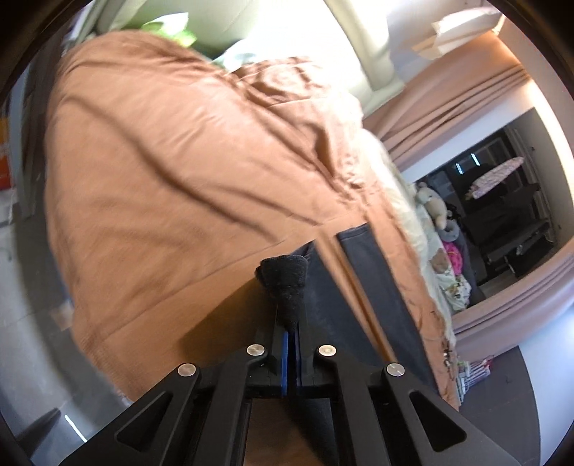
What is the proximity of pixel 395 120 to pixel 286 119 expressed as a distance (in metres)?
1.38

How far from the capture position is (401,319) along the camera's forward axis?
1.561 ft

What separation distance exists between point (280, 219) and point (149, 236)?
0.18 meters

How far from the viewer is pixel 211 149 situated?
243mm

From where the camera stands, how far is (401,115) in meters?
1.27

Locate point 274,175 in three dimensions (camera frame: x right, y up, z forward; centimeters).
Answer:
(-2.3, 10.8, 32.9)

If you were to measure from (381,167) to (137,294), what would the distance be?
1.11 meters

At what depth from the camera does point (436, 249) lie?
1.53 metres

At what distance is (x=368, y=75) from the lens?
0.98 metres

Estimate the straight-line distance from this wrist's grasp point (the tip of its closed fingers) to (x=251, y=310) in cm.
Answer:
6.2

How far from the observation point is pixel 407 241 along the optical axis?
3.066ft

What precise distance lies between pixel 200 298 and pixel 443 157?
6.072ft

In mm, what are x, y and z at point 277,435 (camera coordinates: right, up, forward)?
(-9, -153, 130)

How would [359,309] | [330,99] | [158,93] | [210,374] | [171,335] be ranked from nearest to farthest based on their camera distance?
1. [210,374]
2. [171,335]
3. [158,93]
4. [359,309]
5. [330,99]

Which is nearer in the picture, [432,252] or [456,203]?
[432,252]

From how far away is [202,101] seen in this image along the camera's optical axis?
277 millimetres

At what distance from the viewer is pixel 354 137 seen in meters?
0.66

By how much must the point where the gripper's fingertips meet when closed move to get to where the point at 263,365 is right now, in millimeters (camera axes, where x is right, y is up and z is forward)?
(-9, -11, -55)

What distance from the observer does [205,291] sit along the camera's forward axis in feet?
0.52

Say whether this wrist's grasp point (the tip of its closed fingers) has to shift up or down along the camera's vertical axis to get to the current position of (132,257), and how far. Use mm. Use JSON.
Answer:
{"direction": "up", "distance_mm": 28}

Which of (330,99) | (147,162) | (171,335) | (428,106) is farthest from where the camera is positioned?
(428,106)

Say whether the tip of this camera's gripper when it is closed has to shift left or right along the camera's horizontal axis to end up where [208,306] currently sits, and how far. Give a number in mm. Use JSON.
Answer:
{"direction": "left", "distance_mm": 60}

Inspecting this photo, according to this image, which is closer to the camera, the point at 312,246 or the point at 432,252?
the point at 312,246

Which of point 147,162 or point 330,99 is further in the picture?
point 330,99

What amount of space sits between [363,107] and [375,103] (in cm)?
11.3

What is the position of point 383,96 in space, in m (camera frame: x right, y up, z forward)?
(0.697, 1.105, 1.250)

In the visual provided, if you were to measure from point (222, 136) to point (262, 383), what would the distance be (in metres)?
0.30
